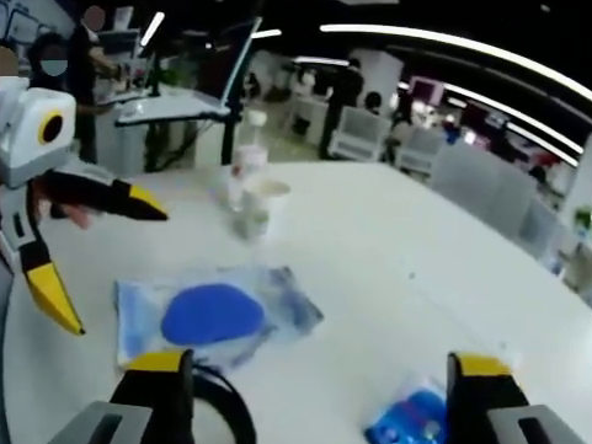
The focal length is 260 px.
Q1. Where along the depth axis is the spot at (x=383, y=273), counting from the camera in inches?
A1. Depth: 15.2 inches.

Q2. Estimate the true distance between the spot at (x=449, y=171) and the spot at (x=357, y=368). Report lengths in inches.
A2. 43.2 inches

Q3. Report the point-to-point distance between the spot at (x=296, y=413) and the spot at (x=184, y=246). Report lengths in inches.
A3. Estimated: 10.5 inches.

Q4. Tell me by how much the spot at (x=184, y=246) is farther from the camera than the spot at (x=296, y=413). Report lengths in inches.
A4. 6.6 inches behind.

